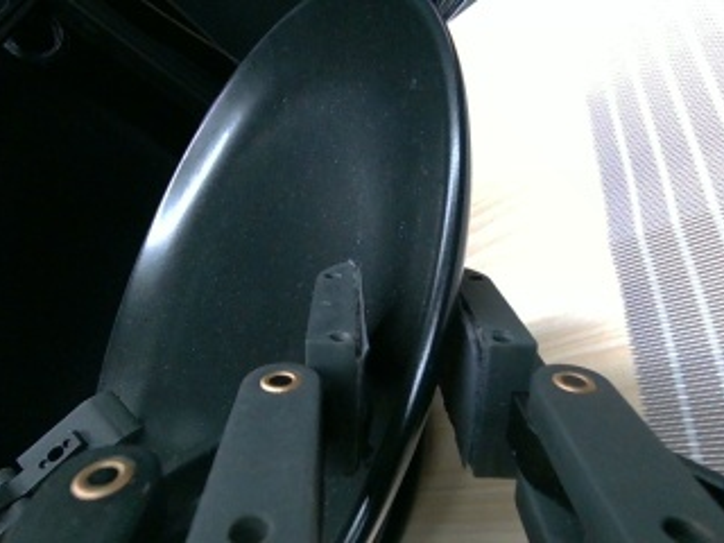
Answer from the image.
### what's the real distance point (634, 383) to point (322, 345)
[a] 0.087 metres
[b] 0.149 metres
b

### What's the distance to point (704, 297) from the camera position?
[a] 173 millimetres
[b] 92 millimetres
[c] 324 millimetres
a

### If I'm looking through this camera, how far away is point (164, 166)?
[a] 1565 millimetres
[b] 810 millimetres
a

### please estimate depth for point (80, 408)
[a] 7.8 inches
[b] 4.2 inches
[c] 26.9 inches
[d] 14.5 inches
a

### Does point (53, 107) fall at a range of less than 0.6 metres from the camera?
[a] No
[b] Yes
a

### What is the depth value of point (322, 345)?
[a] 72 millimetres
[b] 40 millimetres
a

